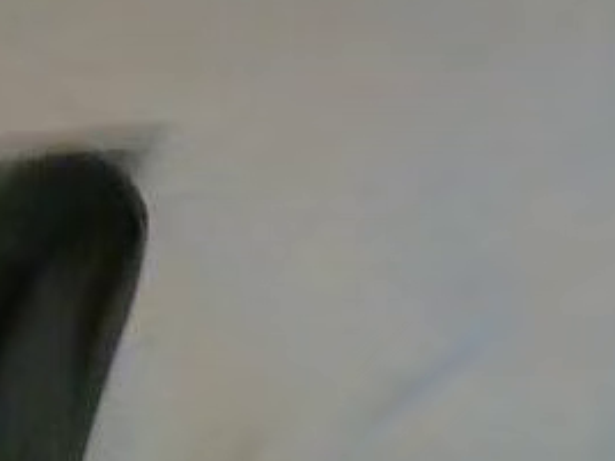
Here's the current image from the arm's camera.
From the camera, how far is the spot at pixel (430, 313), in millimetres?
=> roughly 395 mm
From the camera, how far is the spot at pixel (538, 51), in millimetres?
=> roughly 579 mm
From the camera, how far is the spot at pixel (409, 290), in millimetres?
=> roughly 408 mm
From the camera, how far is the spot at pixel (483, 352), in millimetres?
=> roughly 375 mm
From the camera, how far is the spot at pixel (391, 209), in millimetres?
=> roughly 459 mm
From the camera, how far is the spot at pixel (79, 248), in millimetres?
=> roughly 89 mm
